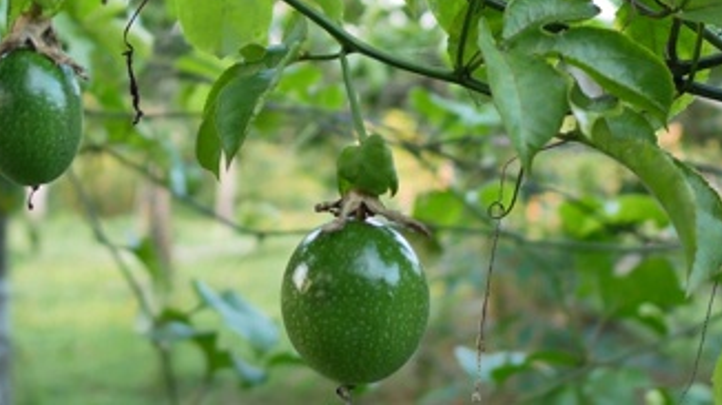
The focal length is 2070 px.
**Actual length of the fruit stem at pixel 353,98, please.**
1.6 in

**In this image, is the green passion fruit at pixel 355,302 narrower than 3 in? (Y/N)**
Y

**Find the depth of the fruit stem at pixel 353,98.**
33.0 in

